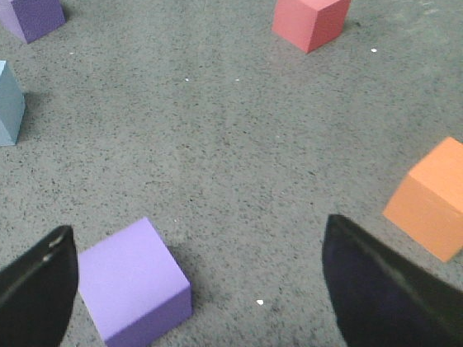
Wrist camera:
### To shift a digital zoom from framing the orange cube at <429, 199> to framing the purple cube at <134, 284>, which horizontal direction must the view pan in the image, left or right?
left

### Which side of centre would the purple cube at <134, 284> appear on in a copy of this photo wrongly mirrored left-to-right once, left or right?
right

